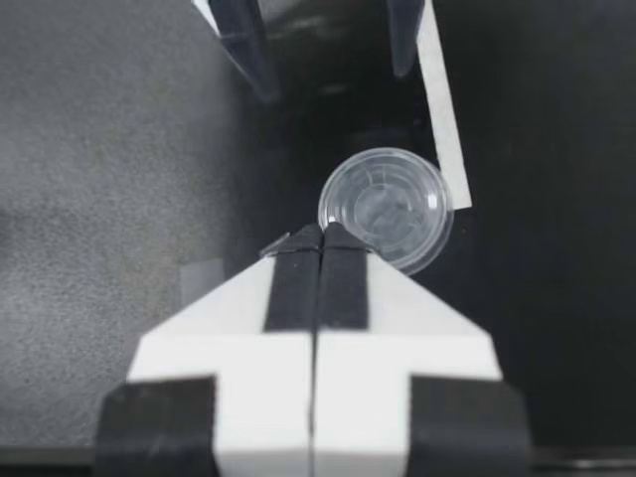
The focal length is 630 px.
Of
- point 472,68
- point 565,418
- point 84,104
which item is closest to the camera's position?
point 565,418

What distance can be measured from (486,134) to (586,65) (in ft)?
0.151

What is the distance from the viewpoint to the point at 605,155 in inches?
9.08

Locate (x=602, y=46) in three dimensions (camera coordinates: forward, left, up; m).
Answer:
(0.242, -0.110, 0.077)

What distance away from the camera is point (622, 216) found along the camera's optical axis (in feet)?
0.732

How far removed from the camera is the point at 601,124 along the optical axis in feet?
0.767

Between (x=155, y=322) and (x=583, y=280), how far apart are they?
16.4cm

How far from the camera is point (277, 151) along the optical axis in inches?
10.41

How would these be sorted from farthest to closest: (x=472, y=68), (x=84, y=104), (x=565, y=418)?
(x=84, y=104) → (x=472, y=68) → (x=565, y=418)

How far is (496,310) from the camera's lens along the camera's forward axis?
0.739ft

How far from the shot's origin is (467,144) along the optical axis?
24.5cm

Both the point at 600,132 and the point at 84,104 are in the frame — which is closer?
the point at 600,132

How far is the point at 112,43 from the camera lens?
0.303 meters

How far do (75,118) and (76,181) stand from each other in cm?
3.2

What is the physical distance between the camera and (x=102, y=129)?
291 mm

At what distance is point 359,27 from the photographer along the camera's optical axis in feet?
0.890

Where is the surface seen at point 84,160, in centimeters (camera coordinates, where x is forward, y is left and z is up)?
(28.8, 10.5, 4.0)

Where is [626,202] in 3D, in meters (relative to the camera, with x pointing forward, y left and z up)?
(0.224, -0.110, 0.016)

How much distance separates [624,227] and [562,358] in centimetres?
5.2

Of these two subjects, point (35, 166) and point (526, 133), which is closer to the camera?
point (526, 133)

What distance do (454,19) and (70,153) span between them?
18.0 centimetres

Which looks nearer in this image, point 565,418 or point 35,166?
point 565,418

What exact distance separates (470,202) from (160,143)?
0.450 ft
